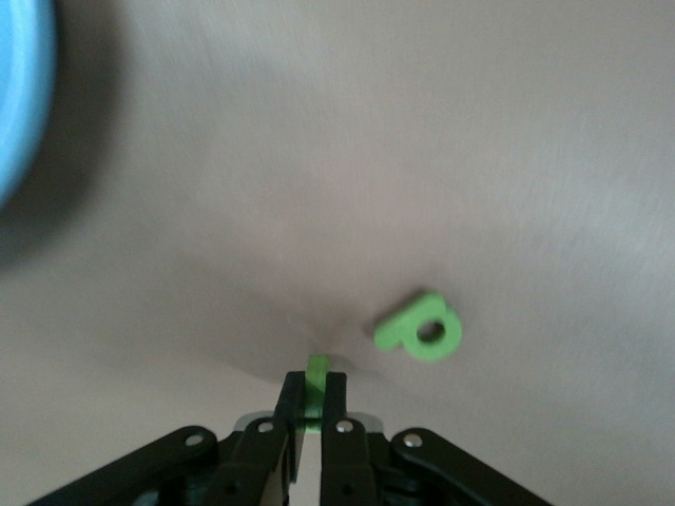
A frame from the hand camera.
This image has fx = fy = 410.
Okay, point <64, 369> versus point <234, 484>: which one's closer to the camera?
=> Point <234, 484>
What's the camera depth reading for point <427, 469> in inches?
=> 3.9 inches
How far back from the lens is point <412, 117> in inches?
=> 5.9 inches
